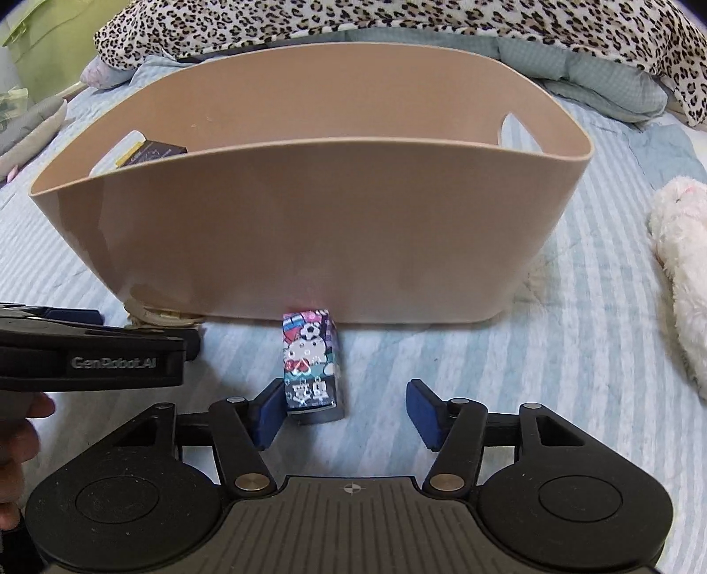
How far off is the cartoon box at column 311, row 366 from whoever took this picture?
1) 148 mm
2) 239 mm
1
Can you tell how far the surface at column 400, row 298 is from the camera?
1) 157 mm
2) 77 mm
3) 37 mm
1
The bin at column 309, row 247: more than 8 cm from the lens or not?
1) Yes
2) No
1
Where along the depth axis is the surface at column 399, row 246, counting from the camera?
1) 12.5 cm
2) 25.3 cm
1
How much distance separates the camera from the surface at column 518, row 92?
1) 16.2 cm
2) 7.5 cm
1
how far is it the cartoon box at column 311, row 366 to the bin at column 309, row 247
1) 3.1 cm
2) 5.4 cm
2
